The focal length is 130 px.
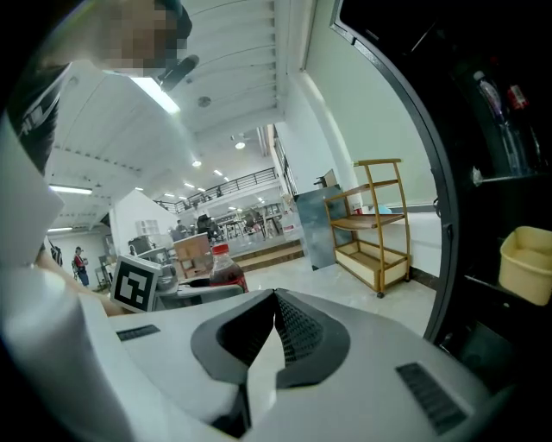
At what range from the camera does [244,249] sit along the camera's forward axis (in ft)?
8.29

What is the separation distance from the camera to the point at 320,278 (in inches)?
44.32

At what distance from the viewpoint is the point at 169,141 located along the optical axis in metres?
2.00

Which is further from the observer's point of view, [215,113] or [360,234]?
[215,113]

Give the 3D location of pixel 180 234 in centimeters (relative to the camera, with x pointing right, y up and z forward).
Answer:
(-245.7, -26.0, 289.4)

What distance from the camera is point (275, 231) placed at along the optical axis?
2968mm

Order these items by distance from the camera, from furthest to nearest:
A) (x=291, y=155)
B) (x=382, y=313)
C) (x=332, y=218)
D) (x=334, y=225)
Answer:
(x=291, y=155) > (x=332, y=218) > (x=334, y=225) > (x=382, y=313)

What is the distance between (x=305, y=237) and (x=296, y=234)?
910mm

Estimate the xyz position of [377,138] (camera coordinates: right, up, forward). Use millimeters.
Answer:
(811, 690, 778)

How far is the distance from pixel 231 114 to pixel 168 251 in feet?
12.52

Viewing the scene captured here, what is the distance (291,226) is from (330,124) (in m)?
1.60

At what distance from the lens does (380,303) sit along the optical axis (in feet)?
1.88

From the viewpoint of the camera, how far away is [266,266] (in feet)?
6.11

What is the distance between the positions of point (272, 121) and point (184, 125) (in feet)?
5.89

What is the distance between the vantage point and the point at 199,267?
237.1 cm

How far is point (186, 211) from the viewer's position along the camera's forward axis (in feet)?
16.25

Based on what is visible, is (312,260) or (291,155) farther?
(291,155)
